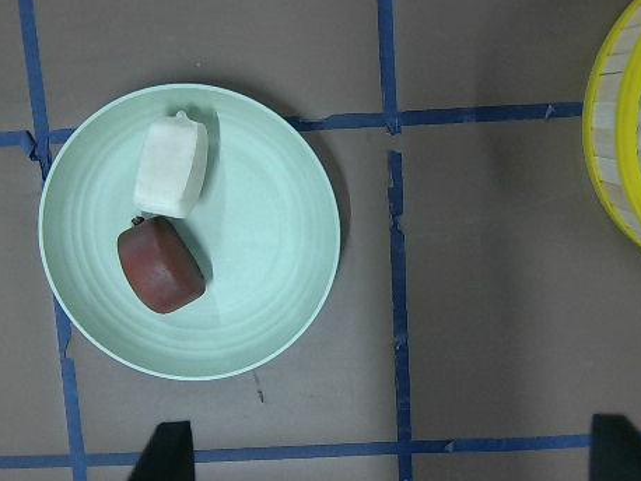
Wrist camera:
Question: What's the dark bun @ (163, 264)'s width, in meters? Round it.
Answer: 0.04 m

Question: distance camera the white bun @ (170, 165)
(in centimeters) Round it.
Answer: 41 cm

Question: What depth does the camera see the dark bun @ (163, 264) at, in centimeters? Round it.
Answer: 42 cm

